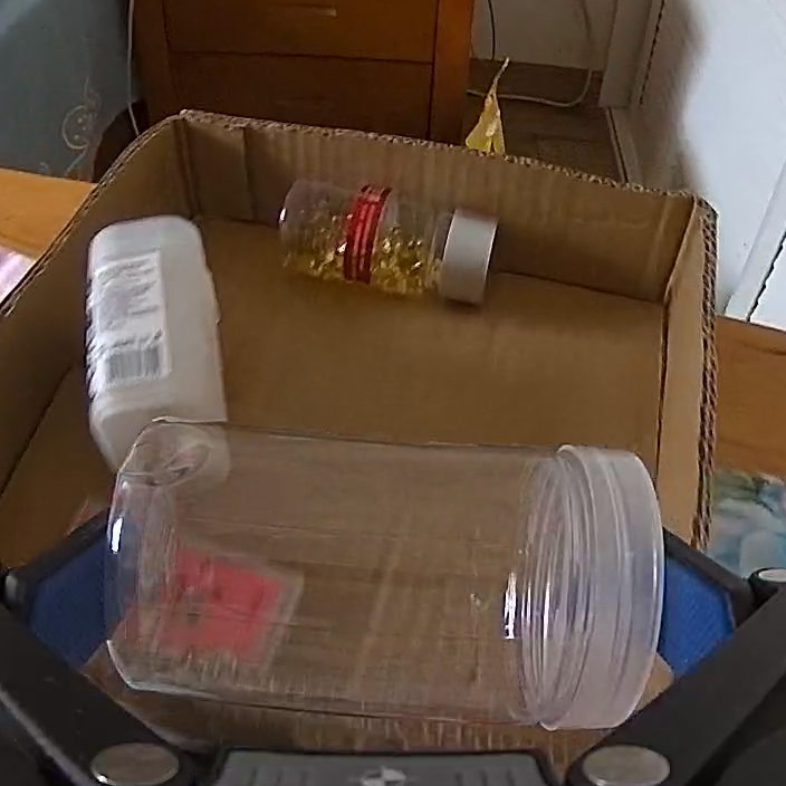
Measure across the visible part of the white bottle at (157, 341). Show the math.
True span: about 4.5 cm
Opposite edges: (87, 347), (219, 336)
Span in pixels = sqrt((219 - 87)^2 + (347 - 336)^2) = 132 px
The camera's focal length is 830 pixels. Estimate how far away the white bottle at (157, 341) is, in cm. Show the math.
Depth = focal length * true span / span in pixels = 830 * 4.5 / 132 = 28.3 cm
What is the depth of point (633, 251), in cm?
36.6
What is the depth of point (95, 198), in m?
0.335
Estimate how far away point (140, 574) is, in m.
0.111
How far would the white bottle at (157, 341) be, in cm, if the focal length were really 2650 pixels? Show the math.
Depth = focal length * true span / span in pixels = 2650 * 4.5 / 132 = 90.3 cm
